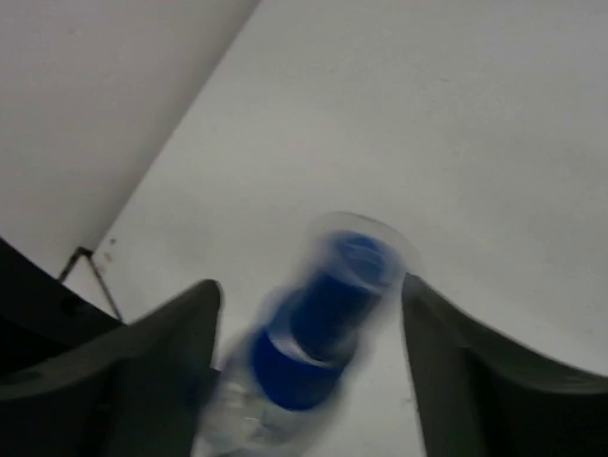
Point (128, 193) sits 29.8 inches from the camera.
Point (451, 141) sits 15.4 inches from the camera.
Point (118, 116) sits 27.6 inches from the camera.
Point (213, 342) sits 5.5 inches from the camera.
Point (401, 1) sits 19.6 inches from the camera.
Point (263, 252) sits 19.2 inches from the camera.
